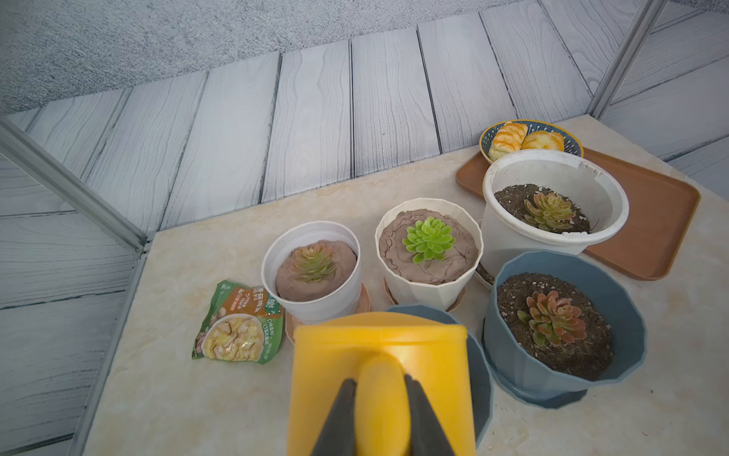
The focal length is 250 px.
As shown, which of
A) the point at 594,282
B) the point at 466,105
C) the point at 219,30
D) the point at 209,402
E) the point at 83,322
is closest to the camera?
the point at 594,282

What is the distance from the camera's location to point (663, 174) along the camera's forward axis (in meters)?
0.525

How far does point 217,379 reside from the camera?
14.52 inches

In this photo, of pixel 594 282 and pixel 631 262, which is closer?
pixel 594 282

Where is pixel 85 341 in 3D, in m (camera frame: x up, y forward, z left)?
(-0.157, 0.434, 0.490)

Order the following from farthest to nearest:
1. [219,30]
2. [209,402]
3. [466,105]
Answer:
1. [466,105]
2. [219,30]
3. [209,402]

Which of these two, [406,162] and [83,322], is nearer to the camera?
[83,322]

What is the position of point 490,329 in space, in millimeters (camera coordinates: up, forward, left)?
(-95, 296, -135)

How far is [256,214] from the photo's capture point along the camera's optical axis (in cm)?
55.7

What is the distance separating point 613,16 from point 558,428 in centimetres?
75.0

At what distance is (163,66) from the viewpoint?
1.326 ft

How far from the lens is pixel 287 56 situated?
446mm

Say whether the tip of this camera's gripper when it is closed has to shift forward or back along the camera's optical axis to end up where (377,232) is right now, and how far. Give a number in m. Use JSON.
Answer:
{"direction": "forward", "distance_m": 0.249}

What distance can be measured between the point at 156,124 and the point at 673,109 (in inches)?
40.53

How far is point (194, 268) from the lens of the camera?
0.492m

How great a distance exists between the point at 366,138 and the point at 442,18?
9.64 inches

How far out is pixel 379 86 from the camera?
512mm

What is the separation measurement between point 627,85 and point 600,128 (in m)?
0.095

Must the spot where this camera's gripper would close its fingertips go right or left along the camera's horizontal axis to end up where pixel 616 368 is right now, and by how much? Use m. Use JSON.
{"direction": "right", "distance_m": 0.234}

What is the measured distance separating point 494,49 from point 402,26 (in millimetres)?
206

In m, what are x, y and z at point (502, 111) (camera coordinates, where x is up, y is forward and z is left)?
(0.295, 0.620, -0.314)

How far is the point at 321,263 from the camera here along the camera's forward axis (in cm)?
33.5

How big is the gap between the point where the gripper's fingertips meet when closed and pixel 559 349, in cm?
27.0

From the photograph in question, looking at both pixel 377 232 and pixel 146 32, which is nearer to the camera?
pixel 377 232

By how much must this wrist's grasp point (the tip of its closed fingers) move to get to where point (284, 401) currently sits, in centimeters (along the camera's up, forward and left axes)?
(-15.1, 24.9, 12.0)

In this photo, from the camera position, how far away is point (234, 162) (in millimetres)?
532

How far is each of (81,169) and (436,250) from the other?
63.1cm
